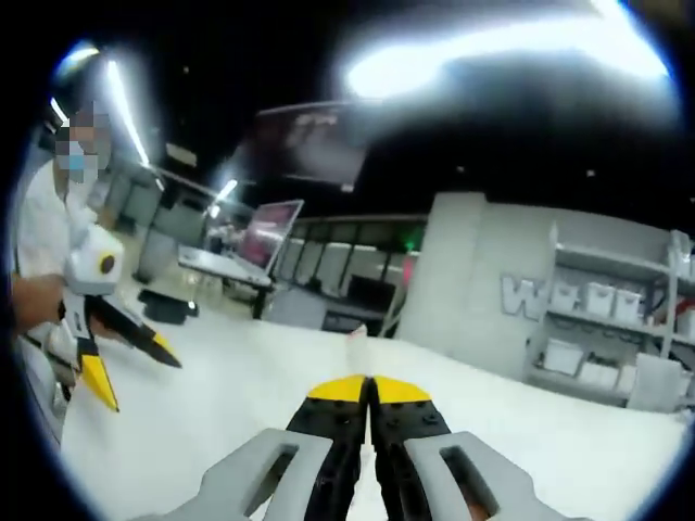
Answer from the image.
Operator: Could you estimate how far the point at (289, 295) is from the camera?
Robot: 246.1 centimetres, roughly.
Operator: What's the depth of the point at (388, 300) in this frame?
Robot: Depth: 307.4 centimetres.
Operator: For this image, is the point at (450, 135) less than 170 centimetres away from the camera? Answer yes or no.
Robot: no
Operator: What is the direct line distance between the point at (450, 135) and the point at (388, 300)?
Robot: Straight line: 224.2 centimetres.
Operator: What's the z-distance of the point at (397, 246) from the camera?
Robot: The point at (397, 246) sits about 387.0 centimetres away.
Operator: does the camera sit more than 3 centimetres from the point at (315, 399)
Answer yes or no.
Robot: yes
